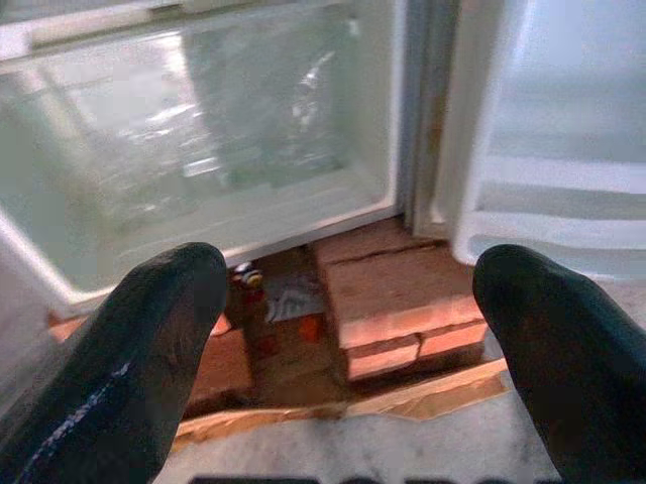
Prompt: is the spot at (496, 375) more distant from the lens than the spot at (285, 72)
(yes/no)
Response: Yes

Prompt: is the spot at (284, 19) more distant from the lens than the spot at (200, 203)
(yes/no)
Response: No

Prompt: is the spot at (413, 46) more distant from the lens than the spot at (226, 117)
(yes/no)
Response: No

